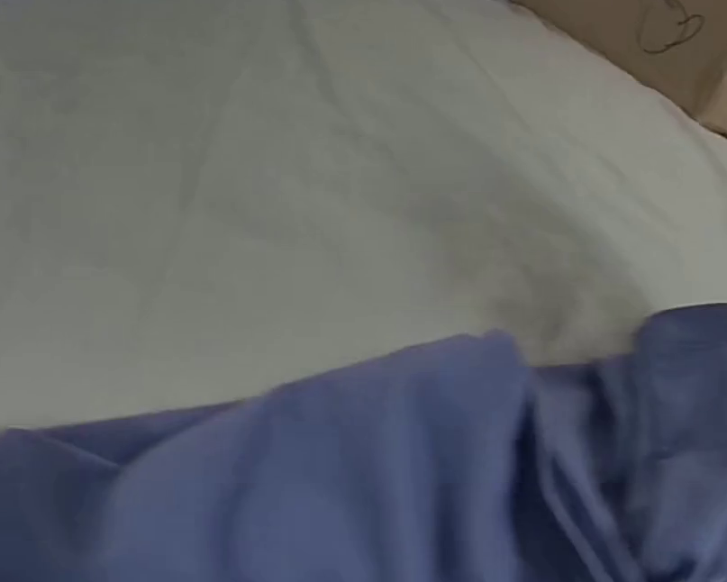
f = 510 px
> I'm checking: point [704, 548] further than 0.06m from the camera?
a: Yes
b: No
a: Yes
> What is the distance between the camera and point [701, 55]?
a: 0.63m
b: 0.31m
a: 0.63m
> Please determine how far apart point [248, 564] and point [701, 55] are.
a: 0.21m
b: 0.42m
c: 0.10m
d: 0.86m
d: 0.86m
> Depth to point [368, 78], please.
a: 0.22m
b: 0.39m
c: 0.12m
b: 0.39m
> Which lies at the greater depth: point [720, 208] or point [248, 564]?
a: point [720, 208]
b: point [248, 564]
a: point [720, 208]
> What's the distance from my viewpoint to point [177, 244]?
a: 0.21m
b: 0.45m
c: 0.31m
a: 0.21m
